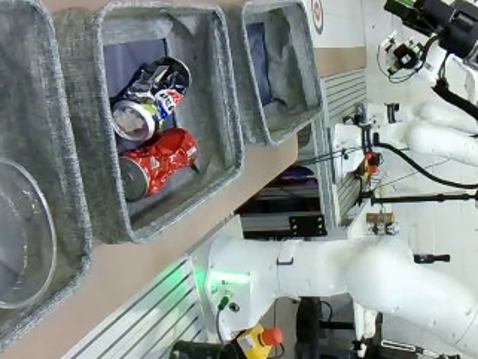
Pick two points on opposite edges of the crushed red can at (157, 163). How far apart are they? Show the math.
Actual size: about 4.4 cm
Endpoints: (147, 145), (167, 180)
Size in the image = sqrt((167 - 147)^2 + (180 - 145)^2) = 40 px
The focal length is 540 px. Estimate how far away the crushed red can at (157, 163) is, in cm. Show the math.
Depth = focal length * actual size / size in the image = 540 * 4.4 / 40 = 59.4 cm
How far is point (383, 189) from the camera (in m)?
3.389
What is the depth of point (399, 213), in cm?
405.0
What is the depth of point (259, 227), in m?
2.277
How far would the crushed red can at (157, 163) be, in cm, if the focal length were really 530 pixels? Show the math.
Depth = focal length * actual size / size in the image = 530 * 4.4 / 40 = 58.3 cm
